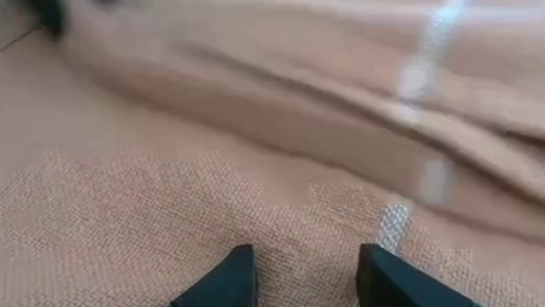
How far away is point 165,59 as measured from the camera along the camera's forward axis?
0.453ft

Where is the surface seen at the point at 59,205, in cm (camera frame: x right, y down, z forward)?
(-5.6, 1.4, 11.5)

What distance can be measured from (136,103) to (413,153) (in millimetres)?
84

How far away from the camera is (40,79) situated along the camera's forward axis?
14.1cm

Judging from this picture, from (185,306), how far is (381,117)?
0.083 meters

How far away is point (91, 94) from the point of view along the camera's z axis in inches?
5.49

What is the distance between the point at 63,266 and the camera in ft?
0.341

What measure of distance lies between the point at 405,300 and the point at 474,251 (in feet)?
0.156

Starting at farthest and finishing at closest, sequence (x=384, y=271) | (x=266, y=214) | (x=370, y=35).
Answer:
(x=370, y=35) > (x=266, y=214) > (x=384, y=271)

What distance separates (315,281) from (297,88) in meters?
0.059

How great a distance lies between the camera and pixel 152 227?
11.2cm

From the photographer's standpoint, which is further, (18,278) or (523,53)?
(523,53)

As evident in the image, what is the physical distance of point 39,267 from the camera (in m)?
0.103

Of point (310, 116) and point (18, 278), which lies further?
point (310, 116)

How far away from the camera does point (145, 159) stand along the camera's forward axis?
0.124 meters

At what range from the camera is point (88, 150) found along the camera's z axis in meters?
0.125

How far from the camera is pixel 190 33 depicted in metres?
0.143

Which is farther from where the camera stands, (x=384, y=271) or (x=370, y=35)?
(x=370, y=35)

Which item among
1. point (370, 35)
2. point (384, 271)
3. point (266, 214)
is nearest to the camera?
point (384, 271)

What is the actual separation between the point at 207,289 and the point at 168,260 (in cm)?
3.4

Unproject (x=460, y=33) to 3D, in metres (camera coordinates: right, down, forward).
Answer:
(0.059, -0.038, 0.145)

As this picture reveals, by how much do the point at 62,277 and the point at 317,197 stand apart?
0.066 meters

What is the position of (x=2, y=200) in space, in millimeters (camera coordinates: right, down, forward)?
(-71, 12, 115)
